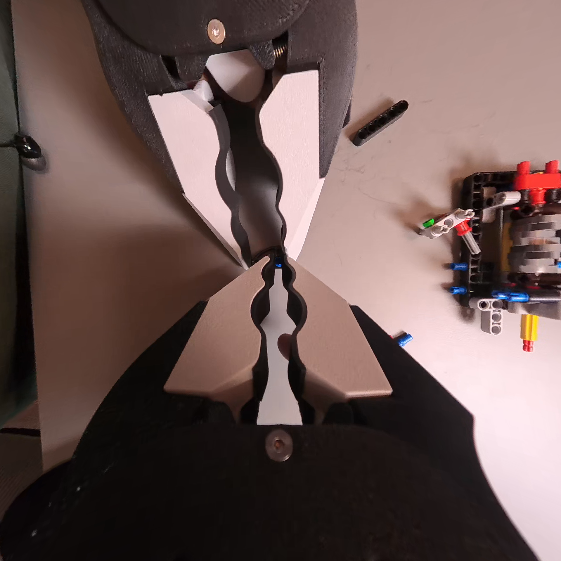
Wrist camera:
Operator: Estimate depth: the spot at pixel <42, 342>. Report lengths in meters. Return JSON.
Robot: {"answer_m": 0.179}
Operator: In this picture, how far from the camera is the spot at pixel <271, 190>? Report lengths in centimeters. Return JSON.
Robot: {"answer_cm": 16.8}
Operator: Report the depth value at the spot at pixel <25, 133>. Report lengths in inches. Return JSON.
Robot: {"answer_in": 6.9}
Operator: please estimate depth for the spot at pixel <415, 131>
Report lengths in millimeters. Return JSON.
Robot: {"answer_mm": 162}
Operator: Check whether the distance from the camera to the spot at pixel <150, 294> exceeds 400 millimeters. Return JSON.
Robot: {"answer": false}
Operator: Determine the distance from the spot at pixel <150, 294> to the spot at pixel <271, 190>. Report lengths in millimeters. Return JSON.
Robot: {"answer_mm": 117}
